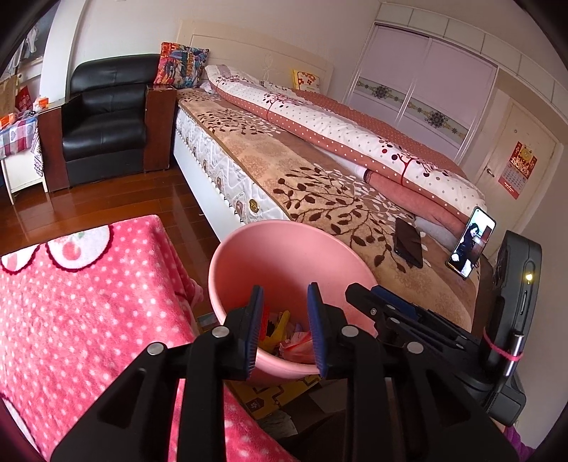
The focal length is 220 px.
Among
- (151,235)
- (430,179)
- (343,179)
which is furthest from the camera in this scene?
(343,179)

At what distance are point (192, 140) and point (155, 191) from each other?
41.2cm

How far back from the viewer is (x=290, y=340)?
372 millimetres

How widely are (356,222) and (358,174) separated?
0.251 metres

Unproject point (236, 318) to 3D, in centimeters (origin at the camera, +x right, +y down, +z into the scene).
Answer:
(-2.2, 3.8, 9.2)

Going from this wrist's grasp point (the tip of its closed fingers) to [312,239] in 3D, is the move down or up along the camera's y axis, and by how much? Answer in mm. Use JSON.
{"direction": "up", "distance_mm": 27}

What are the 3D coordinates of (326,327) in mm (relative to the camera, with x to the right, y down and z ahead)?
(17, 38, 82)

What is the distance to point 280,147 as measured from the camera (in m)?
0.641

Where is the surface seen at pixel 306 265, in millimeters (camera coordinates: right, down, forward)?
(38, 53, 374)

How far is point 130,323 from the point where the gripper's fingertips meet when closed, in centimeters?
18.1

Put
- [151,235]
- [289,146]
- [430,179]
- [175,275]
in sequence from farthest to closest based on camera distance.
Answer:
[289,146] > [430,179] > [175,275] > [151,235]

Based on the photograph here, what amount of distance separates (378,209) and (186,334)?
47.7cm

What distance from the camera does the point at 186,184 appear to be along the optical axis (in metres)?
1.221

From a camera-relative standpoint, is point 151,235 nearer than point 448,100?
Yes

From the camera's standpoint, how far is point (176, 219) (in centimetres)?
100.8

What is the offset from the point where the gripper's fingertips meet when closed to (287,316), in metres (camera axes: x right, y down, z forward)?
(0.005, 0.135, 0.303)

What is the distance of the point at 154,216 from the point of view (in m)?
0.282

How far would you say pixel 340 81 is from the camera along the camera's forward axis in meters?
2.282

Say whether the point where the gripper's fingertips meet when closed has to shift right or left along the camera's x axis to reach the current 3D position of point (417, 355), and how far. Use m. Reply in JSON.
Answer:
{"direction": "right", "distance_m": 0.048}

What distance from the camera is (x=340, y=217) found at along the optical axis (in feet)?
1.421

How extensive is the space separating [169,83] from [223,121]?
3.169ft

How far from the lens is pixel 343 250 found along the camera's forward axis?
337 millimetres

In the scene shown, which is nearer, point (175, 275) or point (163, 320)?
point (163, 320)

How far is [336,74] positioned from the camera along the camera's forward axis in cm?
216.9

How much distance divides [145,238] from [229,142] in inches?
18.96

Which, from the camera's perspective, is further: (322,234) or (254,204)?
(254,204)

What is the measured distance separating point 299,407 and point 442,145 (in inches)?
104.22
